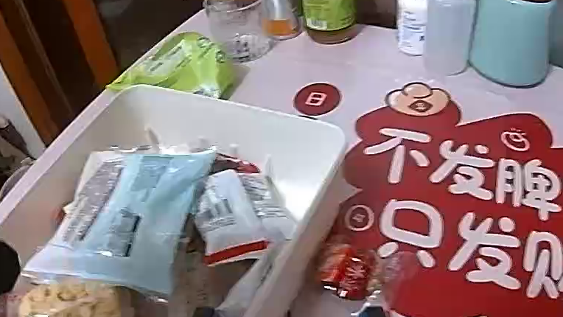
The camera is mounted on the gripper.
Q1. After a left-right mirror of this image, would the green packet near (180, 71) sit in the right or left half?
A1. right

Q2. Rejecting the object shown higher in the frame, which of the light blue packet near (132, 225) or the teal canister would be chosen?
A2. the light blue packet

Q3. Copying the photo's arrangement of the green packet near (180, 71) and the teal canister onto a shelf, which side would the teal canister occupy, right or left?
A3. right

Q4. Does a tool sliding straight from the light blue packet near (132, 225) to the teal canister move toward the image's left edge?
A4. no

